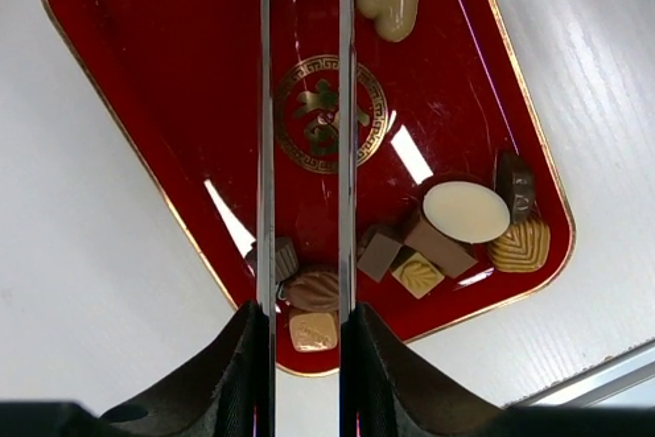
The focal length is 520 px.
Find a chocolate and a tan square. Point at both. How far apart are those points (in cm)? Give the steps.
Chocolate: at (515, 177), depth ≈ 23.4 cm
Tan square: at (415, 271), depth ≈ 25.5 cm
Gap across the image ≈ 6.0 cm
Depth gap = 25.5 − 23.4 = 2.1 cm
Straight-line distance = √(gap across the image² + depth gap²) = √(6.0² + 2.1²) = 6.4 cm
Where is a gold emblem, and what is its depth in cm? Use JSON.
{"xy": [307, 118], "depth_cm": 24.5}
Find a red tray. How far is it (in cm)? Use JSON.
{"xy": [153, 12], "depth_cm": 23.2}
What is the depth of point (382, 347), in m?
0.107
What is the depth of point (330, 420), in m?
0.316
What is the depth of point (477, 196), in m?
0.240
